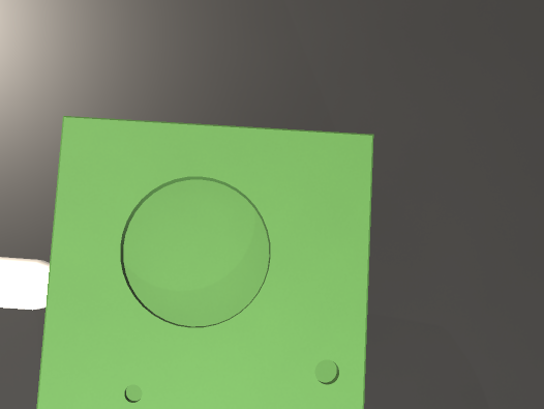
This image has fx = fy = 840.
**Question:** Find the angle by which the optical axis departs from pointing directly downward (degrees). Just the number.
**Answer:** 6

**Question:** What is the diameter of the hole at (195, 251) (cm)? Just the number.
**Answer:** 4

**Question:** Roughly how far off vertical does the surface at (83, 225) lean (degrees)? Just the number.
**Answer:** 90

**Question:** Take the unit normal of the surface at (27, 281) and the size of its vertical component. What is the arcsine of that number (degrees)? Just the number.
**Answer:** 90

